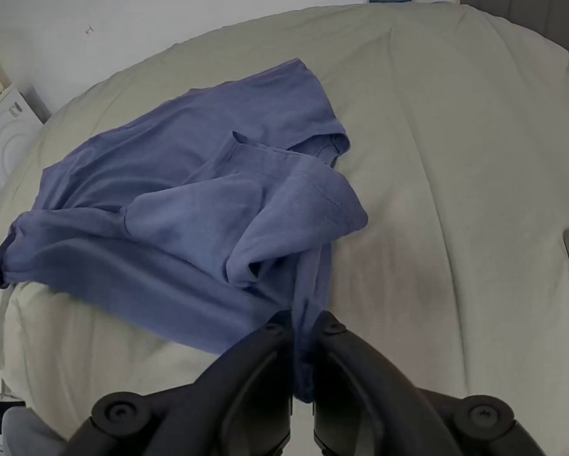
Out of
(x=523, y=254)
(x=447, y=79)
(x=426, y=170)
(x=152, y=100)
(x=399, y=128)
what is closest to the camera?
(x=523, y=254)

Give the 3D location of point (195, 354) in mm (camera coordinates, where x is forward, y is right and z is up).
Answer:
(169, -69, -97)

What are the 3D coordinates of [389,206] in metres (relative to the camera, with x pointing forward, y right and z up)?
(0.194, 0.087, 0.017)

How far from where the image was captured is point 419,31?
0.34 m

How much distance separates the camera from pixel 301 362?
0.09m

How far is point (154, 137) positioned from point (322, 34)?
1.295ft

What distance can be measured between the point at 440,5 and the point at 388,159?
2.575ft

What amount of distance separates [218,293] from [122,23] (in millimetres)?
1212

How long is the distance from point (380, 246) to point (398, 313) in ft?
0.17

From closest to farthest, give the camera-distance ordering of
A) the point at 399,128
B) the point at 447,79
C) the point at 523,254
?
the point at 523,254, the point at 399,128, the point at 447,79

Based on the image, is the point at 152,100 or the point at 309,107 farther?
the point at 152,100

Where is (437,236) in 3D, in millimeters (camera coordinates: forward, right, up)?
(171, 119, -8)

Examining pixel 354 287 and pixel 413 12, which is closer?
pixel 354 287

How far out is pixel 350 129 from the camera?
24.5 cm

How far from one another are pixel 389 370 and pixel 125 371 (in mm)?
226

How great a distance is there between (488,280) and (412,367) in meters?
0.09

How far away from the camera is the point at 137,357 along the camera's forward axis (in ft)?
0.59

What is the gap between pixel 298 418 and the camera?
0.14 m

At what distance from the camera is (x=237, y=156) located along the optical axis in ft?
0.76

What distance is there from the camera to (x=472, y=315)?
136mm

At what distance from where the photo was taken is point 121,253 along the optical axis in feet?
0.67

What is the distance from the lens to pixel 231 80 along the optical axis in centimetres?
37.3

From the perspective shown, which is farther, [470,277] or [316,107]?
[316,107]
